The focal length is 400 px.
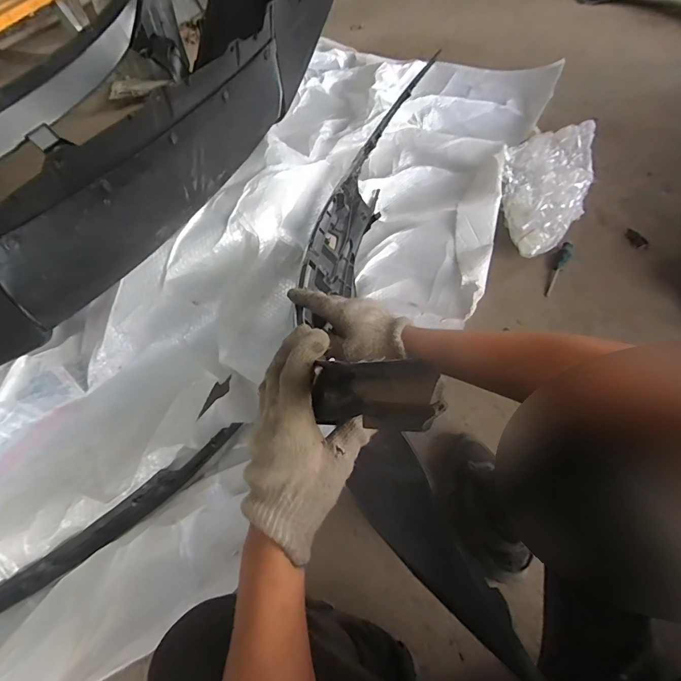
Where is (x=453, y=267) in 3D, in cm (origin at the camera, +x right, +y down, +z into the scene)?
(30.7, -19.9, 108.0)

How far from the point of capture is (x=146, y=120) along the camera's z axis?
2.334 ft

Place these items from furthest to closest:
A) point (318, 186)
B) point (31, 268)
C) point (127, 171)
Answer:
point (318, 186) > point (127, 171) > point (31, 268)

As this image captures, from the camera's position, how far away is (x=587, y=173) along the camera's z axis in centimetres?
116.7

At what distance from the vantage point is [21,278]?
612mm

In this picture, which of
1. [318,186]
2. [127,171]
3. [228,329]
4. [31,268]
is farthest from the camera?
[318,186]

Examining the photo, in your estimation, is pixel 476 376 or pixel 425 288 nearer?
pixel 476 376

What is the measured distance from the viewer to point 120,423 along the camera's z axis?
86.5 centimetres

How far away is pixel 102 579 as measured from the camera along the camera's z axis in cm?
69.6

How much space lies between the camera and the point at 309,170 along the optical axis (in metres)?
1.05

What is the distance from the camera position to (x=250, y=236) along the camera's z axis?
36.27 inches

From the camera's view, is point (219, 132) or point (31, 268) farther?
point (219, 132)

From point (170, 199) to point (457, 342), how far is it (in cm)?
70.6

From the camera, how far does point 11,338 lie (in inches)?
25.72

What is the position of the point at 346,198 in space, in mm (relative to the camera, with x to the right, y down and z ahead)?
(17, -373, 1048)

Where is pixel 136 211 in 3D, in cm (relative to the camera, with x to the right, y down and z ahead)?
(-38.7, -24.4, 75.3)

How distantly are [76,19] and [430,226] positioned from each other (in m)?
1.80

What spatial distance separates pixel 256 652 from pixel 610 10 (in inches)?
116.93

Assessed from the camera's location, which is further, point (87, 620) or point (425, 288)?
point (425, 288)

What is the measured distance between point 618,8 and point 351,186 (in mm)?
2100

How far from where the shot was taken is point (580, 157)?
125.5 cm

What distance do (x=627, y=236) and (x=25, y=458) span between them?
1567 millimetres

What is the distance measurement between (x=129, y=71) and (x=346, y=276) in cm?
149.2
